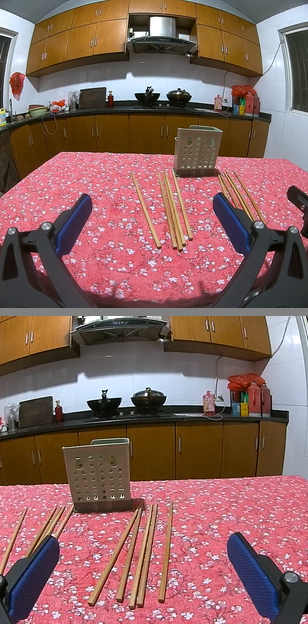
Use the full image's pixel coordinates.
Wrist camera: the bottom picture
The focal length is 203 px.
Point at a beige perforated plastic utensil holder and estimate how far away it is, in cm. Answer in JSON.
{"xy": [100, 478], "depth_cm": 39.9}
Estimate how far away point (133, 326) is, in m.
1.37
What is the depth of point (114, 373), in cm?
186.1
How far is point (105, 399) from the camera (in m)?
1.53
